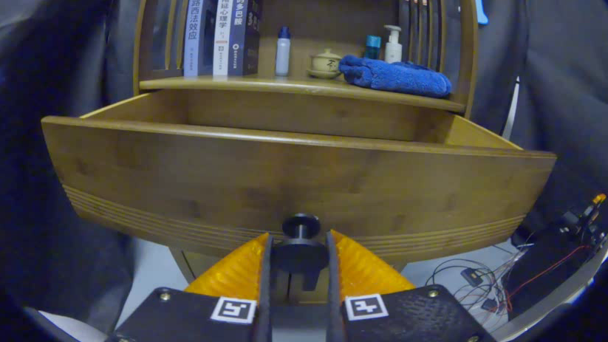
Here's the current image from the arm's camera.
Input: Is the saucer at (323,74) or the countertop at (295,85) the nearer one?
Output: That would be the countertop.
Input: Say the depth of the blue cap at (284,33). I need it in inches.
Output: The depth is 18.9 in.
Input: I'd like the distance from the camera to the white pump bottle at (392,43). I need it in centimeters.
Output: Approximately 50.3 cm.
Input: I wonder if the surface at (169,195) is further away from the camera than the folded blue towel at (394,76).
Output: Nope.
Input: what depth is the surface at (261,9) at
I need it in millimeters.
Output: Approximately 501 mm.
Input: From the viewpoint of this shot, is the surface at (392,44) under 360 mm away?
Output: Nope.
